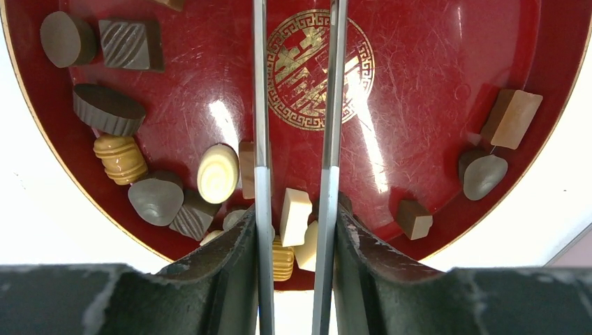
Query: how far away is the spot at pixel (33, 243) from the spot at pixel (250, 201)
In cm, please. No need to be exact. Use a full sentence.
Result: Taking depth into account, the spot at pixel (250, 201) and the spot at pixel (33, 243) are 16 centimetres apart.
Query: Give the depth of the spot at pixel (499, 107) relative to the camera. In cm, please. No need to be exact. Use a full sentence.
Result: The camera sees the spot at pixel (499, 107) at a depth of 19 centimetres.
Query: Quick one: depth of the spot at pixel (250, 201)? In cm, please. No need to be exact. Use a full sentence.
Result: Measured from the camera, the spot at pixel (250, 201) is 21 centimetres away.
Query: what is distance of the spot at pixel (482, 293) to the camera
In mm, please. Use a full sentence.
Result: The camera sees the spot at pixel (482, 293) at a depth of 33 millimetres.
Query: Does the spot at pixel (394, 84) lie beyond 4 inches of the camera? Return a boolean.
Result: true
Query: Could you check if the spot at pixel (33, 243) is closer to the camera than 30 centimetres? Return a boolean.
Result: true
